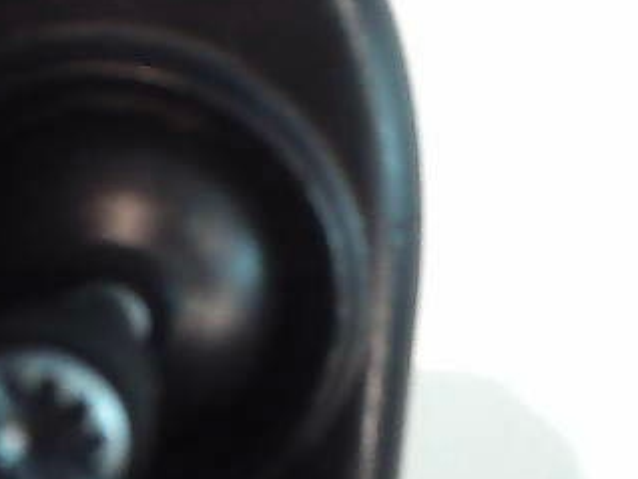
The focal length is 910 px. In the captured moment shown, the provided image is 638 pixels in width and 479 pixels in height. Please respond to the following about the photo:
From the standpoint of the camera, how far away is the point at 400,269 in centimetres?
6.4

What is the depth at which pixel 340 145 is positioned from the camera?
6.1 cm

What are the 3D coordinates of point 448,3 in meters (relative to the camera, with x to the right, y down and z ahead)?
(0.013, -0.023, 0.092)

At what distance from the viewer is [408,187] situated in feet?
0.207

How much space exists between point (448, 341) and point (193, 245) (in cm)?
5.2

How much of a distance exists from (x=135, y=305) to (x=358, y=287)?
15mm

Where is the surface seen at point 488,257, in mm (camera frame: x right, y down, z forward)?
(19, 2, 102)

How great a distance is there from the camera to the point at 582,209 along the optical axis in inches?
3.93

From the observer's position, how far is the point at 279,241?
6.1cm

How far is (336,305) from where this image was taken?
0.203 feet

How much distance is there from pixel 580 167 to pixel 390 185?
43mm

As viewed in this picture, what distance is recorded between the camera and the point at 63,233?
0.060 metres

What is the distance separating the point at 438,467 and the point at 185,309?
6.0cm

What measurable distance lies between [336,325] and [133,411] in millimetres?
15

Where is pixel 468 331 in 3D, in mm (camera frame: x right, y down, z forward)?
(17, 11, 105)

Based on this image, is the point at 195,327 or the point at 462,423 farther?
the point at 462,423

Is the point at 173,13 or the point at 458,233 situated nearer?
the point at 173,13

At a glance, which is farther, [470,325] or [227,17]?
[470,325]

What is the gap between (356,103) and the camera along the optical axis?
0.060 m

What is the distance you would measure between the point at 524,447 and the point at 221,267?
0.205ft

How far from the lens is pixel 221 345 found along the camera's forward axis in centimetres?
6.3
